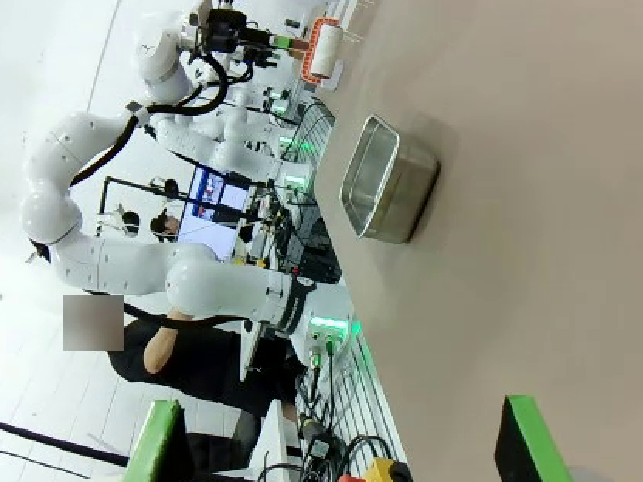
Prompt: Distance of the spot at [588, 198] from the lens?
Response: About 345 mm.

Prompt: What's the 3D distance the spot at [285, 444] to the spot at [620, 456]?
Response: Looks like 1139 mm.

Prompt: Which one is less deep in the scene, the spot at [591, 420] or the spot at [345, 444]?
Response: The nearer one is the spot at [591, 420].

